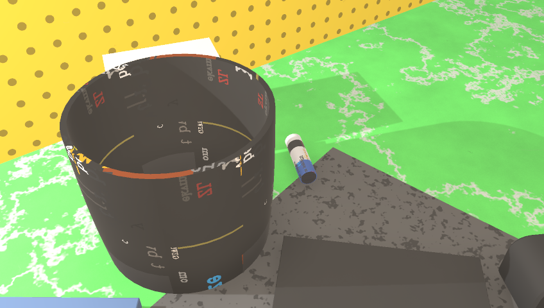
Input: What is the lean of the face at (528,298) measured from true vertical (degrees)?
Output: 0
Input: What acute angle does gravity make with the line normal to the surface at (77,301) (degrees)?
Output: 0
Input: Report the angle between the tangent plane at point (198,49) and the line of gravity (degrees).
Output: 90
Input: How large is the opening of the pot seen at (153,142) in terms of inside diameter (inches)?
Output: 5
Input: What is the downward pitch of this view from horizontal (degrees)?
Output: 41
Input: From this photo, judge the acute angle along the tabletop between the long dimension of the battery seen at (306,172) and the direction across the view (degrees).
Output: 77
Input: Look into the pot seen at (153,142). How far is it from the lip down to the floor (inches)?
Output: 4
